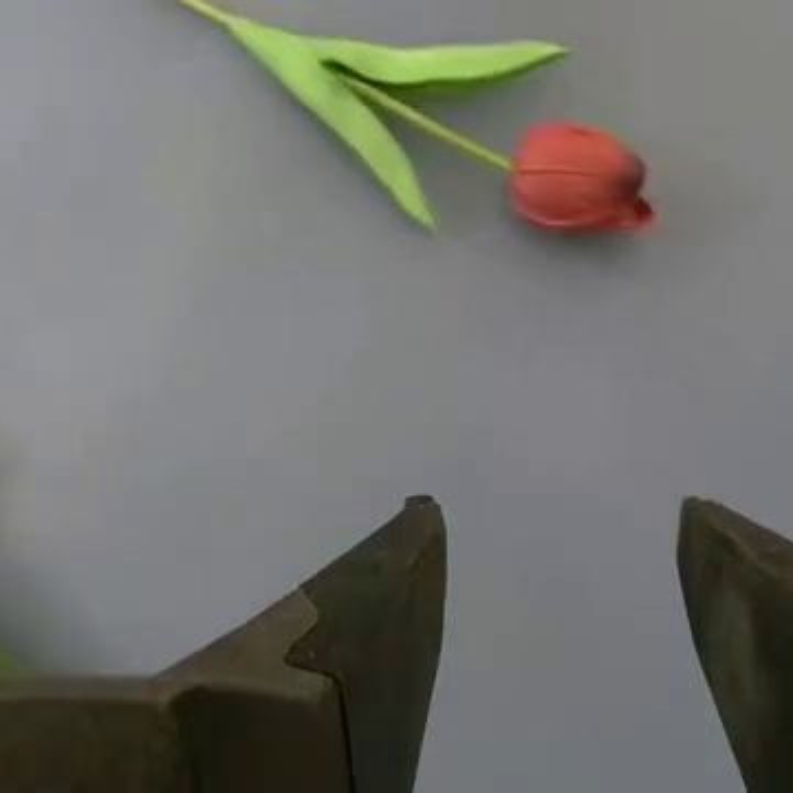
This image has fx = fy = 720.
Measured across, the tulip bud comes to 0.041 m.
